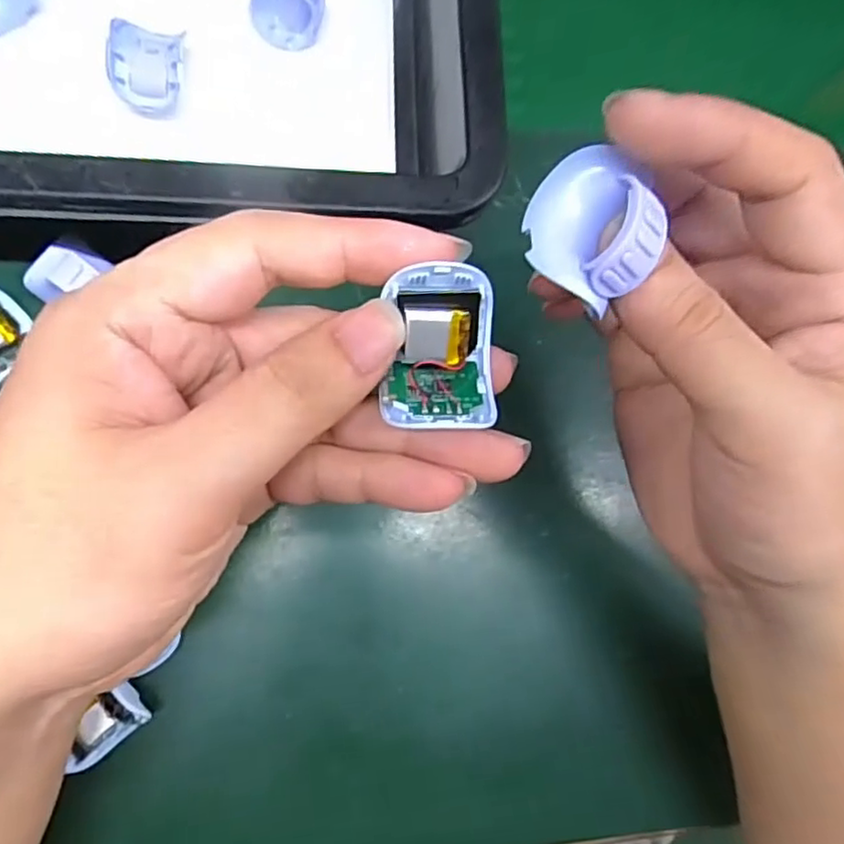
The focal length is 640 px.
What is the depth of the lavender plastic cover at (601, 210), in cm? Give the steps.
Opposite edges: (645, 171), (552, 283)
Real span ~ 3.6 cm
Apparent span = sqrt((645 - 552)**2 + (283 - 171)**2) = 146 px
Distance from the camera = focal length * real span / apparent span = 640 * 3.6 / 146 = 15.8 cm
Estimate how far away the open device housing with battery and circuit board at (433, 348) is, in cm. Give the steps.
Opposite edges: (437, 261), (437, 429)
Real span ~ 4.3 cm
Apparent span = 429 - 261 = 168 px
Distance from the camera = focal length * real span / apparent span = 640 * 4.3 / 168 = 16.4 cm
